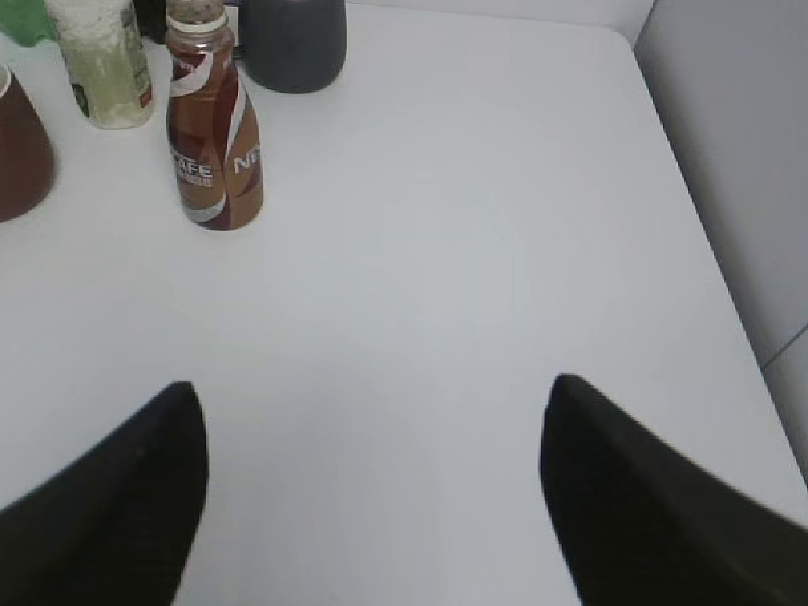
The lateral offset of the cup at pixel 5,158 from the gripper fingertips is 22.1 cm to the left.
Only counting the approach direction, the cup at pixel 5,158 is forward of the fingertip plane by 30.5 cm.
